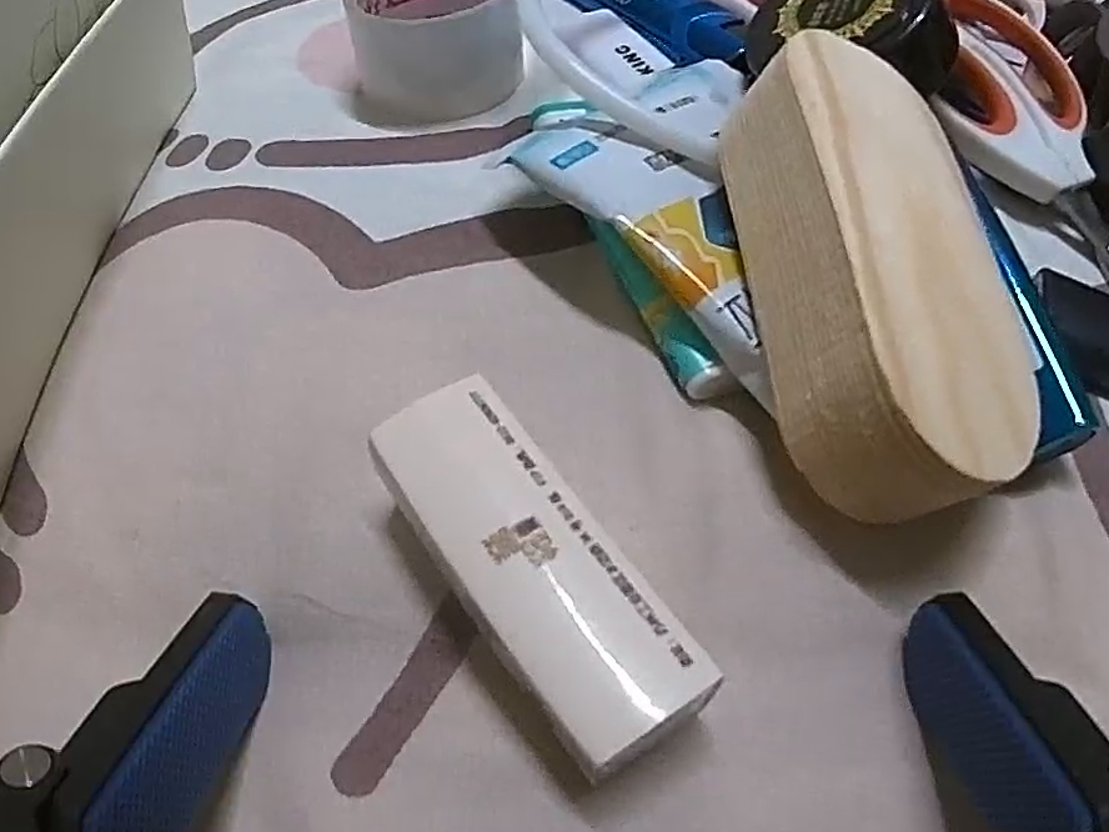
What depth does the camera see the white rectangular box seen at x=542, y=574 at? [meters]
Maybe 0.090 meters.
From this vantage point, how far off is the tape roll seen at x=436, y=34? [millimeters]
Its depth is about 157 millimeters.
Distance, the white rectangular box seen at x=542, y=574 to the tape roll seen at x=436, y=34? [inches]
~4.9 inches
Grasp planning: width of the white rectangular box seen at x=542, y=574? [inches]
Maybe 0.7 inches.
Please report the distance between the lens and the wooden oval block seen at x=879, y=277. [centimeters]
Its depth is about 10.1 centimeters.
